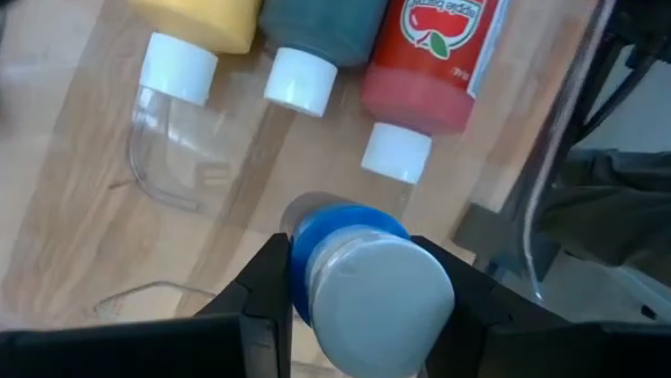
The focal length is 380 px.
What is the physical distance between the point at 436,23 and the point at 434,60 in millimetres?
14

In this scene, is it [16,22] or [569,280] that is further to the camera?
[569,280]

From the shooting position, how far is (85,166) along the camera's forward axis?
18.3 cm

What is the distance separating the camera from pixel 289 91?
0.152m

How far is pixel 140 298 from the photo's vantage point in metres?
0.195

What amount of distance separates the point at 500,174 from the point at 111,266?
0.217 meters

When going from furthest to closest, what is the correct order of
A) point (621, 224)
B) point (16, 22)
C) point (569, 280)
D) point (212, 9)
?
point (569, 280) > point (621, 224) > point (16, 22) > point (212, 9)

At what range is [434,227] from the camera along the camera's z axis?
213mm

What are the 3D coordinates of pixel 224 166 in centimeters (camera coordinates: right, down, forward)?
(-5.8, -1.2, 19.2)

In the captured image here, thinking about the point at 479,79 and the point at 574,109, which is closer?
the point at 479,79

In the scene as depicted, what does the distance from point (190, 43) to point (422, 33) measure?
3.55 inches

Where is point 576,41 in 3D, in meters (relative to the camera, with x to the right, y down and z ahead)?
(0.135, -0.083, 0.212)

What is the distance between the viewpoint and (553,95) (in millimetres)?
214

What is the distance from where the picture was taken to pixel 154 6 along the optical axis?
0.441 ft

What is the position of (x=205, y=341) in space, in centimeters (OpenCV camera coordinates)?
(-1.2, 1.4, 3.5)

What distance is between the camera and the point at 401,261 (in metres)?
0.069

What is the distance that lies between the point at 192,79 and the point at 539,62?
7.20 inches

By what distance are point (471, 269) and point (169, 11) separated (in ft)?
0.435

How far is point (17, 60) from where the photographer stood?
172mm

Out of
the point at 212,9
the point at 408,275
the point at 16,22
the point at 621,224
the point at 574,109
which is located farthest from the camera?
the point at 621,224

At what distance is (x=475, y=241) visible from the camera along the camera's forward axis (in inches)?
8.37

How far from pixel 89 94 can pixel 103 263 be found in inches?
3.38
